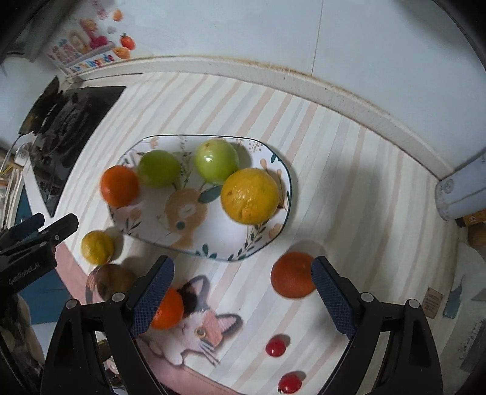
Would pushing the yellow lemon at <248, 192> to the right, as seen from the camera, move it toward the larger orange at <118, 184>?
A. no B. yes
A.
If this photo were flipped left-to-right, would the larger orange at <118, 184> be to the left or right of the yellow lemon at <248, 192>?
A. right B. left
A.
